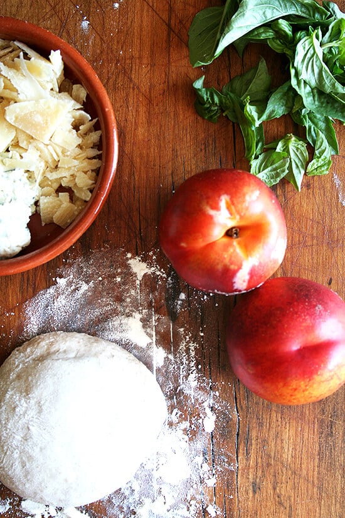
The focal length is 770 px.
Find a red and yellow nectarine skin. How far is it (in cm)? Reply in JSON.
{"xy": [223, 232], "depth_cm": 40.8}
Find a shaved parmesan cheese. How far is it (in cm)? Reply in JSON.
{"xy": [37, 117], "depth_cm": 42.9}
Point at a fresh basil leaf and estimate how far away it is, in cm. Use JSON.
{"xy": [249, 132], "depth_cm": 45.4}
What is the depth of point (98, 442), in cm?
42.8
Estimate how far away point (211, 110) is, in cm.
46.4
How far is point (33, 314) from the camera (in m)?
0.465
